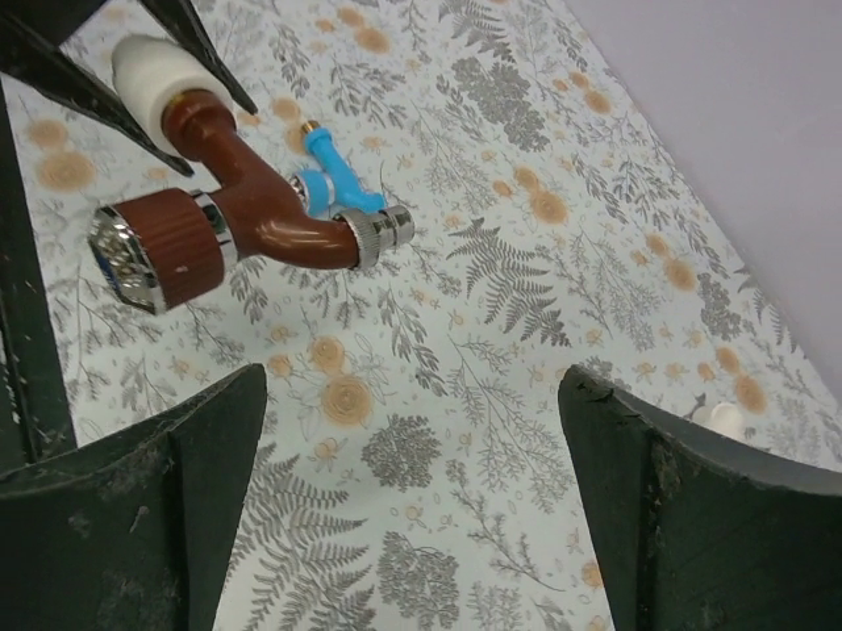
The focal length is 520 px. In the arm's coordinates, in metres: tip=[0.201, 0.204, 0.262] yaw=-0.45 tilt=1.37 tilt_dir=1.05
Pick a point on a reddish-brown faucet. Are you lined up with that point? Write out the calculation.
Reddish-brown faucet: at (165, 246)
Spot straight below the gripper: (298, 499)
Gap right in the image ≈ -0.074 m
Gap up in the image ≈ 0.039 m
Image right, in the arm's axes = (cos(yaw), sin(yaw)) = (cos(-0.45), sin(-0.45)) = (0.900, -0.435)
Image up, in the arm's axes = (-sin(yaw), cos(yaw)) = (0.435, 0.900)
Move = gap right · image right + gap up · image up = -0.074 · (0.900, -0.435) + 0.039 · (0.435, 0.900) = (-0.050, 0.067) m
Target = tip + move = (0.201, 0.204) + (-0.050, 0.067) = (0.151, 0.271) m
Distance to move = √((-0.050)² + 0.067²) = 0.084 m
Lined up (within 0.02 m)? 0.084 ≥ 0.02, so no
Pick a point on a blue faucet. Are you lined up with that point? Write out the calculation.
Blue faucet: at (334, 184)
Spot straight below the gripper: (298, 499)
Gap right in the image ≈ 0.003 m
Gap up in the image ≈ 0.262 m
Image right, in the arm's axes = (cos(yaw), sin(yaw)) = (cos(-0.45), sin(-0.45)) = (0.900, -0.435)
Image up, in the arm's axes = (-sin(yaw), cos(yaw)) = (0.435, 0.900)
Move = gap right · image right + gap up · image up = 0.003 · (0.900, -0.435) + 0.262 · (0.435, 0.900) = (0.117, 0.234) m
Target = tip + move = (0.201, 0.204) + (0.117, 0.234) = (0.318, 0.438) m
Distance to move = √(0.117² + 0.234²) = 0.262 m
Lined up (within 0.02 m)? 0.262 ≥ 0.02, so no
